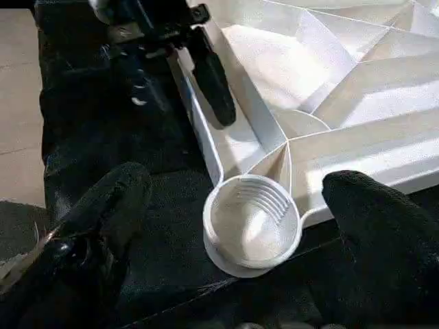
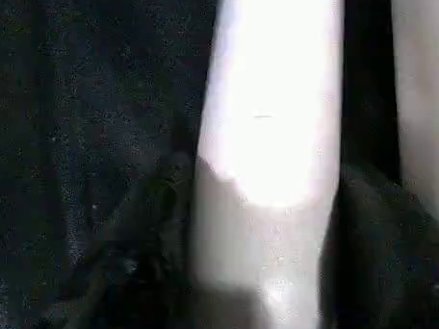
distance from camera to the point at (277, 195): 9.3 centimetres.
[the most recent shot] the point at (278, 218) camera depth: 9.1 centimetres.
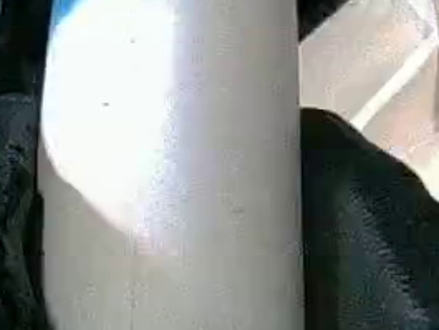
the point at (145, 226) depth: 8.2 centimetres.
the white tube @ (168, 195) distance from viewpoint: 8.2 centimetres.
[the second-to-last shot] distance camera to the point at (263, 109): 9.7 centimetres.
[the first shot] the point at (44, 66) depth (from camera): 29.2 centimetres.
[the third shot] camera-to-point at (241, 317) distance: 8.3 centimetres.
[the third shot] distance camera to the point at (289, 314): 8.7 centimetres.
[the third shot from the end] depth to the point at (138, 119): 26.3 centimetres.
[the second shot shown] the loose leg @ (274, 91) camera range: 9.8 centimetres.
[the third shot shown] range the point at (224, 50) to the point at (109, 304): 3.6 centimetres.
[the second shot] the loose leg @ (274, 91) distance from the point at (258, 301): 5.2 centimetres.
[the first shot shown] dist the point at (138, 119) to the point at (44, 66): 13.2 centimetres.
